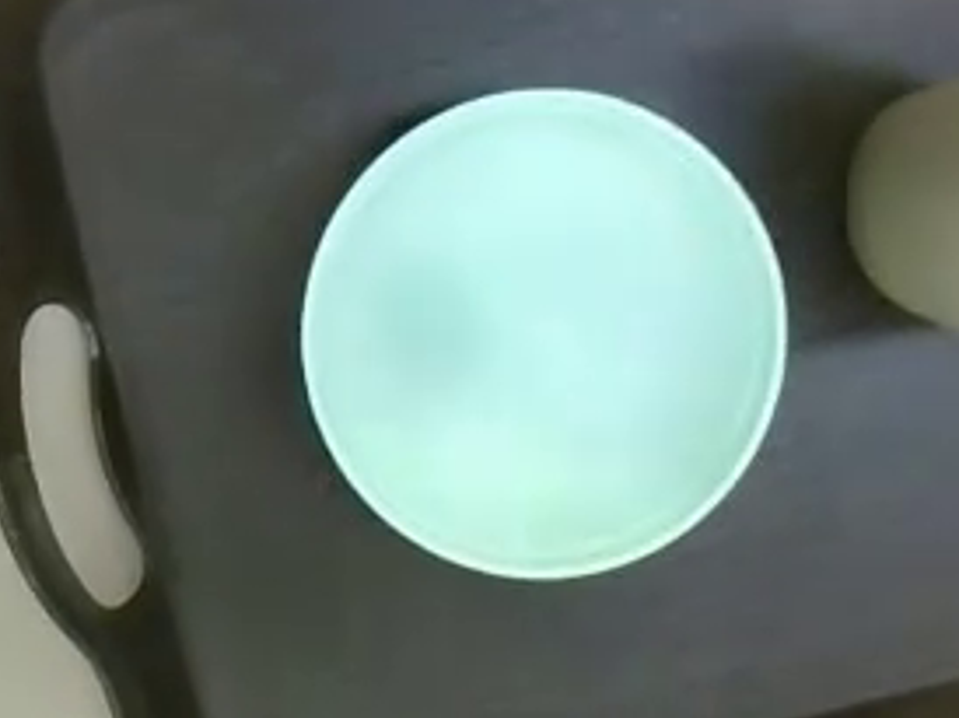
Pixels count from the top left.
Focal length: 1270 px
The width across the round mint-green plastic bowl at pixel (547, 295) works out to 11.4 centimetres.
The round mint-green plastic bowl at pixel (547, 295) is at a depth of 32.6 centimetres.
